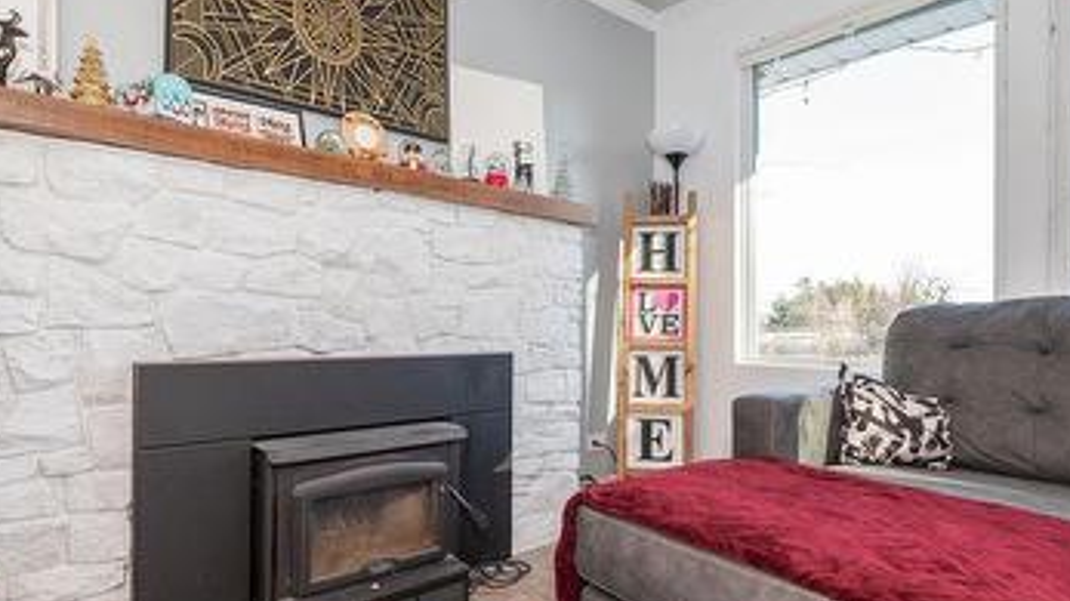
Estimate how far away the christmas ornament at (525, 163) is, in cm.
273.6
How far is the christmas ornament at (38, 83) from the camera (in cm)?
159.0
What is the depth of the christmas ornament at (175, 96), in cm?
175.3
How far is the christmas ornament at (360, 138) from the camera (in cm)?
218.6
